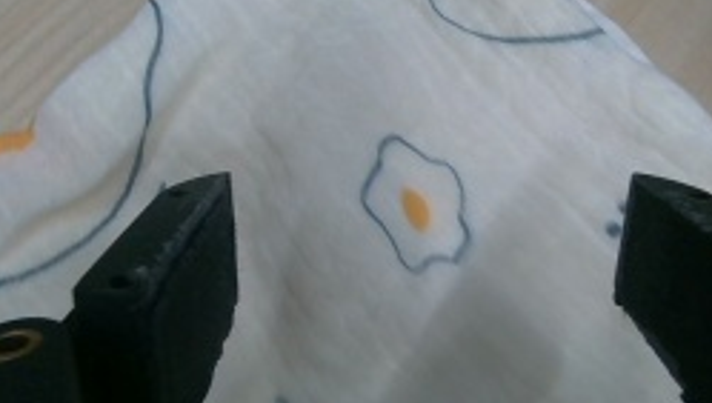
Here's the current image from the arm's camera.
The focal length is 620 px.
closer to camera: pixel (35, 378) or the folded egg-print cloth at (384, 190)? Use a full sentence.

Between pixel (35, 378) and the folded egg-print cloth at (384, 190), the one that comes first in depth is pixel (35, 378).

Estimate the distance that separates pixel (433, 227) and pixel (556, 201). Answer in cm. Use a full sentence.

As the crow flies, pixel (433, 227) to pixel (556, 201) is 2.7 centimeters.

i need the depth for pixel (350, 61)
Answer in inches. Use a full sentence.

Pixel (350, 61) has a depth from the camera of 5.7 inches.

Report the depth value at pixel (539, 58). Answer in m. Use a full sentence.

The z-distance from the camera to pixel (539, 58) is 0.140 meters.

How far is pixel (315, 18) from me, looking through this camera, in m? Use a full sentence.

In camera coordinates, pixel (315, 18) has a depth of 0.147 meters.

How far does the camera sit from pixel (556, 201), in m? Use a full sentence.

In this image, the depth of pixel (556, 201) is roughly 0.134 meters.

